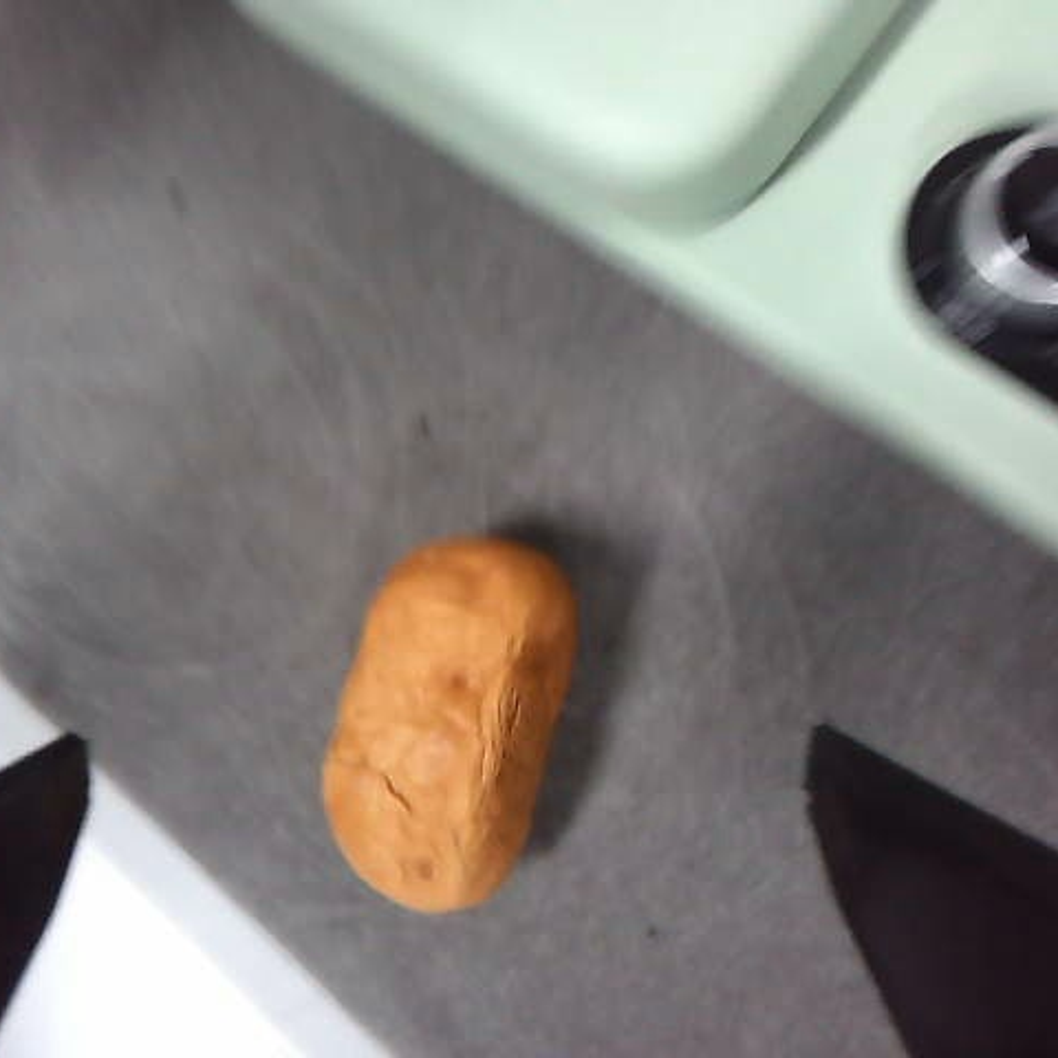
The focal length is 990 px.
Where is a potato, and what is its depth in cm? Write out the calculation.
Pixel: (461, 671)
Edge pixels: (398, 902), (495, 538)
Span in the image = sqrt((495 - 398)^2 + (902 - 538)^2) = 377 px
True span: about 8.7 cm
Distance = focal length * true span / span in the image = 990 * 8.7 / 377 = 22.8 cm
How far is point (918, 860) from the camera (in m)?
0.10
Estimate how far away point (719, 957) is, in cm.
25.1
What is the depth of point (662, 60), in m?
0.18
